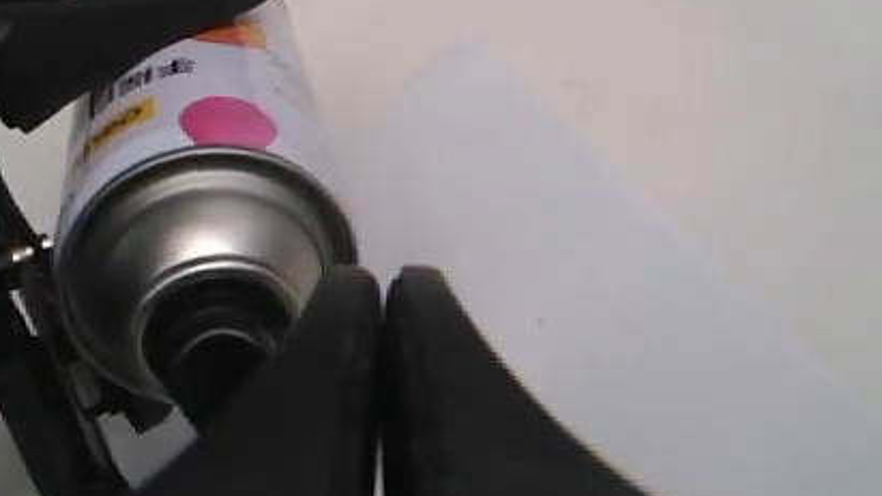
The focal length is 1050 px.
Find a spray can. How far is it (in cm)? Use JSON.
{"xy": [200, 232], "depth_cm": 20.0}
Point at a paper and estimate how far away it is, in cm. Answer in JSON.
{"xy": [614, 318], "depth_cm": 33.6}
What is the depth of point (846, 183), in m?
0.33
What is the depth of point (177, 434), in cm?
37.3
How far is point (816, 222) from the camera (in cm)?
33.0
